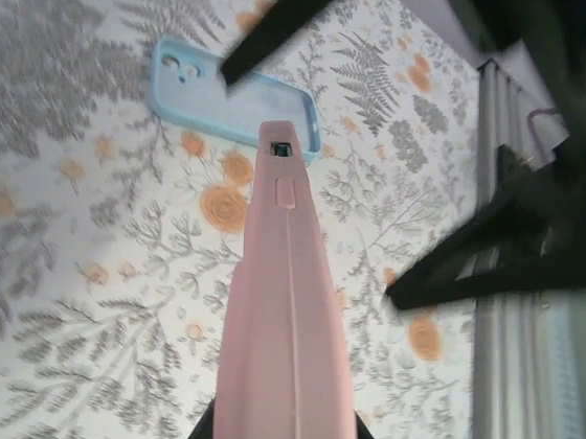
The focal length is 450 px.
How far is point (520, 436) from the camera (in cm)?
39.5
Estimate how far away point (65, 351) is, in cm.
23.5
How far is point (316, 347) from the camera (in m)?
0.062
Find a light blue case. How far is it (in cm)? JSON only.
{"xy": [190, 100], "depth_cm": 35.1}
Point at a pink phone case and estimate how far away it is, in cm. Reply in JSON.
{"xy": [284, 398], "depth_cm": 5.9}
